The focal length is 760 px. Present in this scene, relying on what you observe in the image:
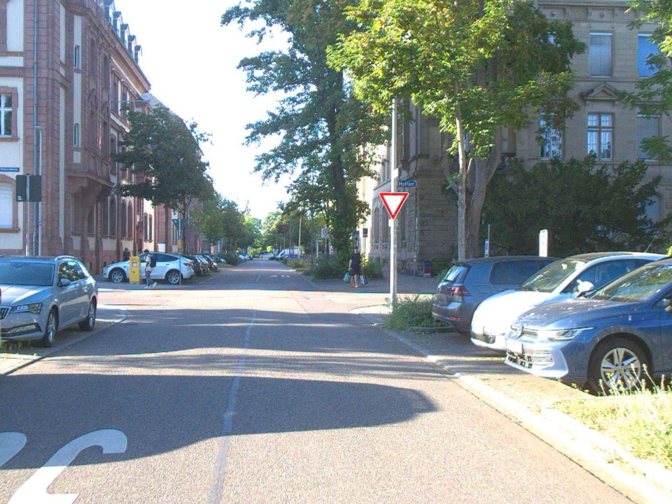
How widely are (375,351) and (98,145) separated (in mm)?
36386

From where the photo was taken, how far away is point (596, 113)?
49541 millimetres

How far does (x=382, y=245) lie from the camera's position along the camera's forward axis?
64995 mm

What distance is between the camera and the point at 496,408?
7.82 metres

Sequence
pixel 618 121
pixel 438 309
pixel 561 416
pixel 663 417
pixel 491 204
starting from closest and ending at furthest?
pixel 663 417
pixel 561 416
pixel 438 309
pixel 491 204
pixel 618 121

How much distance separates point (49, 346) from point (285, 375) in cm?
539

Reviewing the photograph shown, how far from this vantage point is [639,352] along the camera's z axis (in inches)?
325

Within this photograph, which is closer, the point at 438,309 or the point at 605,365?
the point at 605,365

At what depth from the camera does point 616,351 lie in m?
8.23

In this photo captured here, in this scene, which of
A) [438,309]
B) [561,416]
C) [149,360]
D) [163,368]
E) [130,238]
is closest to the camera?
[561,416]

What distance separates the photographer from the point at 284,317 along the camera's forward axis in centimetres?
1904

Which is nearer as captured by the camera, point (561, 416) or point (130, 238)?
point (561, 416)

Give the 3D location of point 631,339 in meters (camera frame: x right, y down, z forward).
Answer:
(2.99, 0.84, 7.78)

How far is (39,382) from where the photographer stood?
9.29 meters

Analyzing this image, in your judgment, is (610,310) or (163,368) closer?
(610,310)

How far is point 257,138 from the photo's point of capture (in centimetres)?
4680

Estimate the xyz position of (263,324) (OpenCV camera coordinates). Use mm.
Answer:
(-1635, 1541, 17029)

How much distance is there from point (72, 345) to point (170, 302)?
1114 cm

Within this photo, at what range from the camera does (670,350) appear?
8.21m

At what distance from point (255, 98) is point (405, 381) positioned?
36.3 m

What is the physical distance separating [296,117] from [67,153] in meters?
13.6

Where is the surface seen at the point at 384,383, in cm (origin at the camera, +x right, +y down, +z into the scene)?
(58, 151, 917)

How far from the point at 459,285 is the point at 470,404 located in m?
5.65
